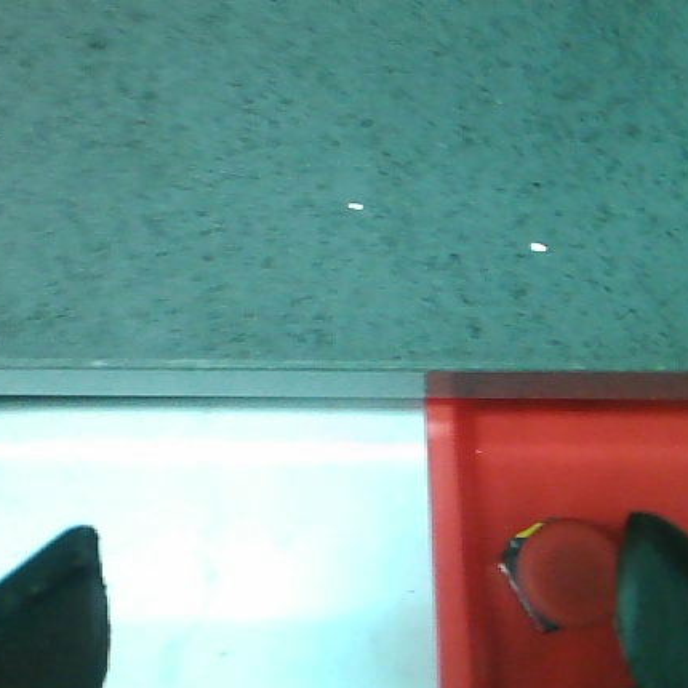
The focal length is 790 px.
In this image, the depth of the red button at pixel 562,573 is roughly 280 mm.
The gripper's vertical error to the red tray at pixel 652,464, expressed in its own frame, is 100 mm down.
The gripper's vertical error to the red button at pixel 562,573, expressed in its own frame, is 96 mm down.
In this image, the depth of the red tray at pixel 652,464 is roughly 364 mm.
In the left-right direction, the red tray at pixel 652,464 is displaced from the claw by 130 mm to the right.
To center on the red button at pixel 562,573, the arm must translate right.
